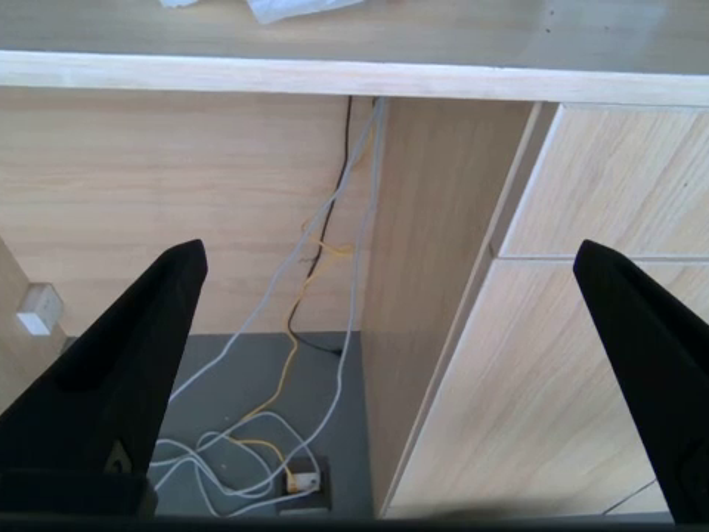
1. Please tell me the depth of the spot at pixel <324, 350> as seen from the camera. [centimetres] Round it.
roughly 116 centimetres
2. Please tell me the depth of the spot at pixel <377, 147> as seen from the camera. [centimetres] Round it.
roughly 80 centimetres
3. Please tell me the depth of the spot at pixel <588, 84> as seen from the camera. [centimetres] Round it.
roughly 27 centimetres
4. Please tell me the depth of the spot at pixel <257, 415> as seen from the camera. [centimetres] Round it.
roughly 107 centimetres
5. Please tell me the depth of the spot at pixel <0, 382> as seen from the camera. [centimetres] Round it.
roughly 94 centimetres
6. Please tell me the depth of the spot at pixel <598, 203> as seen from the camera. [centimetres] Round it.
roughly 35 centimetres
